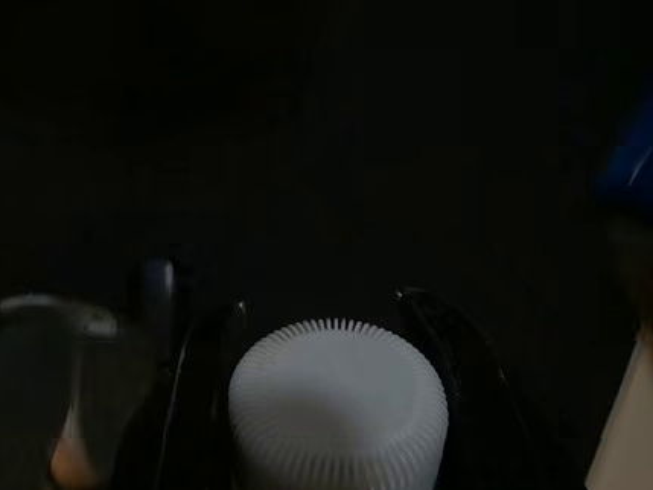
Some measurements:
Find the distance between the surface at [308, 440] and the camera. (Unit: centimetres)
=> 6.9 cm
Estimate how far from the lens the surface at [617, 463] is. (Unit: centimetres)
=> 67.9 cm
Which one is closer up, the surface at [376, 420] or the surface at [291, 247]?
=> the surface at [376, 420]
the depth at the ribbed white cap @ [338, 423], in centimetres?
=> 7.0 cm
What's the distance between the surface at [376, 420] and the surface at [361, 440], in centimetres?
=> 0.3 cm
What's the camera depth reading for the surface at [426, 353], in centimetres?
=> 8.7 cm
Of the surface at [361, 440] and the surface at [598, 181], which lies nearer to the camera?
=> the surface at [361, 440]
